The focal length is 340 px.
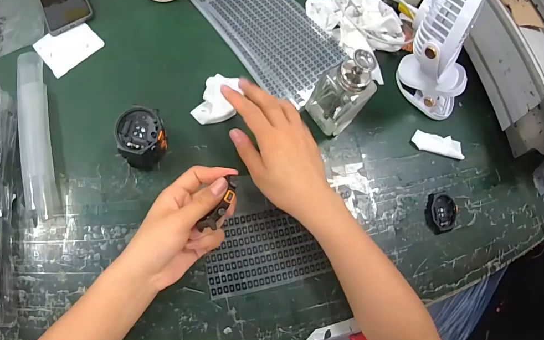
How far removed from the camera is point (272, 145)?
33.9 cm

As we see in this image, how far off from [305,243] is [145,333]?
200 millimetres

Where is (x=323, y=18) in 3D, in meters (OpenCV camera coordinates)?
(0.090, -0.230, 0.491)

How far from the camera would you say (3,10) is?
39.1 centimetres

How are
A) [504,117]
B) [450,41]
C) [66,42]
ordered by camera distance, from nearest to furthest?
[450,41] < [66,42] < [504,117]

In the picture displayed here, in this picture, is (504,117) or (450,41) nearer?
(450,41)

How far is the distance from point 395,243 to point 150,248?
293 mm

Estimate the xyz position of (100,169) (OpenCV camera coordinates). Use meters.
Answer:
(-0.196, 0.002, 0.356)

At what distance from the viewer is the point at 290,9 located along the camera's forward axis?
19.16 inches

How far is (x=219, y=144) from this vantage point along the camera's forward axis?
1.307ft

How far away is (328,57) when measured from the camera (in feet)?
1.527

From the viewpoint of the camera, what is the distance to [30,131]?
1.067 ft

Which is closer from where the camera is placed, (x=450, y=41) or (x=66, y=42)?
(x=450, y=41)

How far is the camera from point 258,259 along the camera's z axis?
1.196 feet

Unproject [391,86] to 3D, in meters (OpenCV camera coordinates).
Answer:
(0.186, -0.119, 0.483)

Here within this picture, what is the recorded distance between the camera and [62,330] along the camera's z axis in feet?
0.797

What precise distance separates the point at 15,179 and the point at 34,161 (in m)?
0.044

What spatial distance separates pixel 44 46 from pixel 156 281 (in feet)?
1.230

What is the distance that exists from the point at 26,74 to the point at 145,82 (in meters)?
0.170

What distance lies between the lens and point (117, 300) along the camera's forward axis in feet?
0.854

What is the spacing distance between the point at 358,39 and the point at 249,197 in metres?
0.290

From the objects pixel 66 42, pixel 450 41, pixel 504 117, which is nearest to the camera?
pixel 450 41

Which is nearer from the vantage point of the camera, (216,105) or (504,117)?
(216,105)
